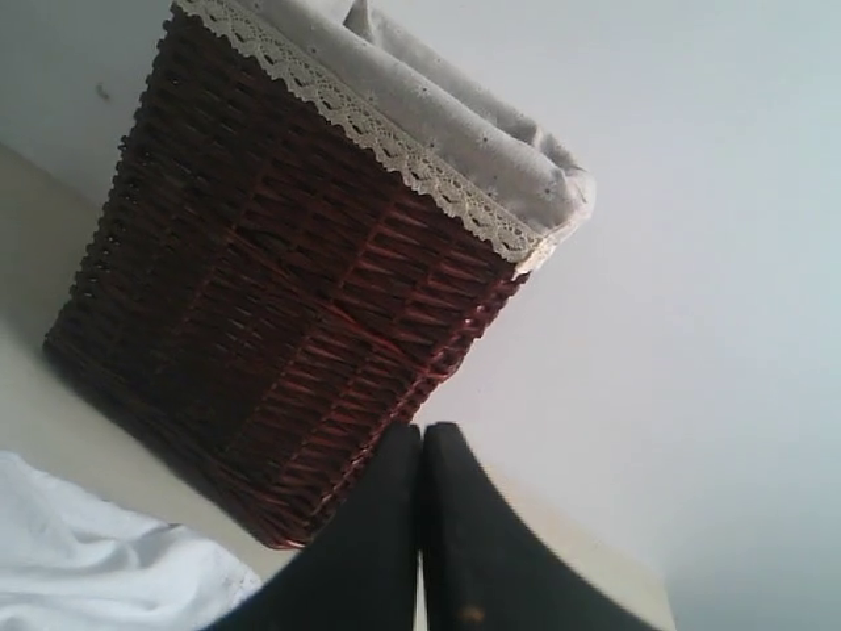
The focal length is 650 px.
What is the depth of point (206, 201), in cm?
45.3
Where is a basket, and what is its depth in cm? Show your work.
Pixel: (272, 303)
Edges: (118, 166), (421, 404)
Size in pixels = √((421 - 118)² + (404 - 166)²) = 385 px
True size ≈ 28.0 cm
Distance = focal length × true size / size in pixels = 650 × 28.0 / 385 = 47.3 cm
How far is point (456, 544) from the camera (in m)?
0.077
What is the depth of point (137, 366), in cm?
51.2
